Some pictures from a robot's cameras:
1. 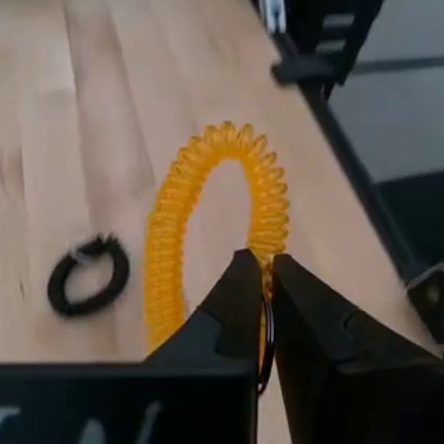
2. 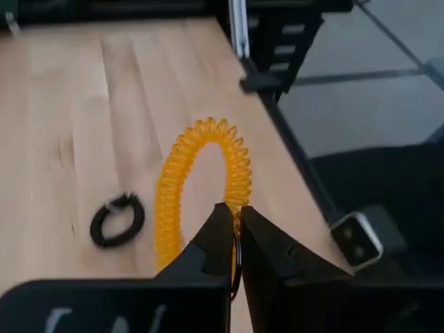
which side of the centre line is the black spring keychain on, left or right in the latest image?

left

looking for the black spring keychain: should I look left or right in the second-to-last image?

left

